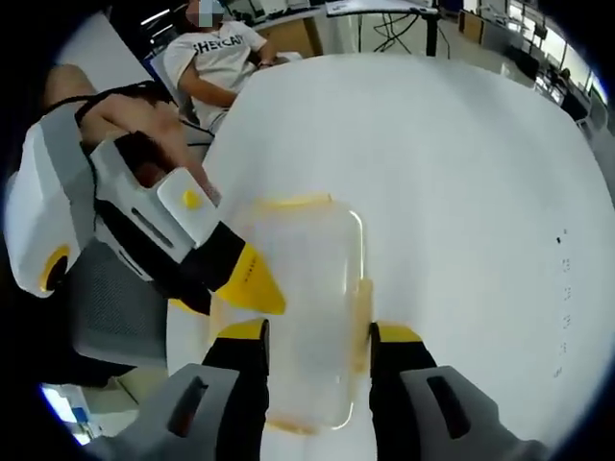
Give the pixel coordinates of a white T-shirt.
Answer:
(216, 54)

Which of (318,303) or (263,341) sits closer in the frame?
(263,341)

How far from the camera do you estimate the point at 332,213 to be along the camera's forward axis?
0.222 meters

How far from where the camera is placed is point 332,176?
0.778 feet

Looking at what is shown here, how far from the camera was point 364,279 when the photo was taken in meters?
0.191

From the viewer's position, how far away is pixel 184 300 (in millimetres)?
124

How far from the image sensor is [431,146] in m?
0.222

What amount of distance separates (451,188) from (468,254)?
0.264 feet

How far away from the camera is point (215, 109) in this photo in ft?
1.946

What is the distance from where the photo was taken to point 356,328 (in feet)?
0.580

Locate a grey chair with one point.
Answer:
(106, 307)

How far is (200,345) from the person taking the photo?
0.206 metres

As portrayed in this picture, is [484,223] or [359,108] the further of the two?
[359,108]

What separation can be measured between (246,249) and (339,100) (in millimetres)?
314

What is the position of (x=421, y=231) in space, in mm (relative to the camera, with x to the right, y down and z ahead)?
(111, -2, 192)

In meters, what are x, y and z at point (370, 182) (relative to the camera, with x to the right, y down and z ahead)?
(0.064, -0.059, 0.224)

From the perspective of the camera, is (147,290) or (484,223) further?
(147,290)

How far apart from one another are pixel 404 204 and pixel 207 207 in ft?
0.644

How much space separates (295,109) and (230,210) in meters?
0.204
